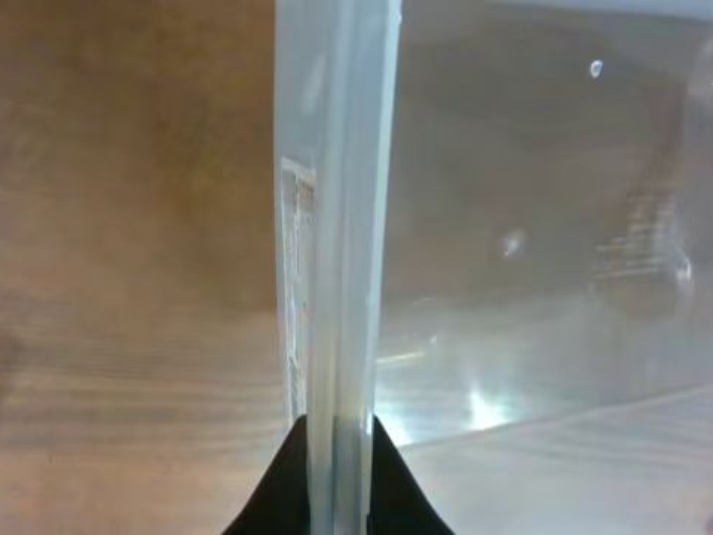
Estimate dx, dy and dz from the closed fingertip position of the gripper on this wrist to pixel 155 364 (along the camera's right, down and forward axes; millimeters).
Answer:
(-77, 5, 94)

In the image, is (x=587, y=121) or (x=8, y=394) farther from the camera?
(x=587, y=121)

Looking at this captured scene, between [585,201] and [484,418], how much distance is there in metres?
0.12

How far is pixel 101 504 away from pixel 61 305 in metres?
0.09

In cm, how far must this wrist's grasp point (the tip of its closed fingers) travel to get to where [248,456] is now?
13.9

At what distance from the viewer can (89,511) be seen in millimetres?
198

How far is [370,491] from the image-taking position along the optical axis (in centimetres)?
6.5

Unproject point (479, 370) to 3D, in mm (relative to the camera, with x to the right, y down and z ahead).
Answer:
(62, 53, 247)

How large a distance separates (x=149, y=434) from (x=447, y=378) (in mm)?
140

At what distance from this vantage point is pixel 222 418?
0.21 metres

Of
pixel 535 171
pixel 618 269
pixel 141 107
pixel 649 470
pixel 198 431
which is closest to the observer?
pixel 141 107

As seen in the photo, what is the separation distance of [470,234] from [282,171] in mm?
90

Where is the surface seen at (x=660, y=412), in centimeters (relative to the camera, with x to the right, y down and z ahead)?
(19.3, 9.2, 30.9)

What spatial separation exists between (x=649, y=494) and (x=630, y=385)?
0.332 ft

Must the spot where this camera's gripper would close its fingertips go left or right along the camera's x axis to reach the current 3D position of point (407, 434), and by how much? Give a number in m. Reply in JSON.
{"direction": "right", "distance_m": 0.029}

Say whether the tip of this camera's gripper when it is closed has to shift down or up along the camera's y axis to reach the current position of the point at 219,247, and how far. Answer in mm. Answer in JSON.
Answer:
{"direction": "up", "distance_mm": 42}

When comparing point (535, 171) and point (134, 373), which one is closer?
point (134, 373)

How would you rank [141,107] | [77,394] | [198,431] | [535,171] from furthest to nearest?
[535,171], [198,431], [77,394], [141,107]

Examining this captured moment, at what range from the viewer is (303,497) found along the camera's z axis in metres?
0.06

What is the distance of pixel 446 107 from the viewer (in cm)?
20.1

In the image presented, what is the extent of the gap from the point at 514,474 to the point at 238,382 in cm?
17.6

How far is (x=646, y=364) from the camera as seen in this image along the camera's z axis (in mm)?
292

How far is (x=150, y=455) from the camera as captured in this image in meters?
0.20

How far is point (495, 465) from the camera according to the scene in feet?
0.89

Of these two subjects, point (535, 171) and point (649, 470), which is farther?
point (649, 470)

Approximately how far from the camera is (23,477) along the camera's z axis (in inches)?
7.26

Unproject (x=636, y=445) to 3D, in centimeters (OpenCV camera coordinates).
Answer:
(17.9, 11.4, 31.1)
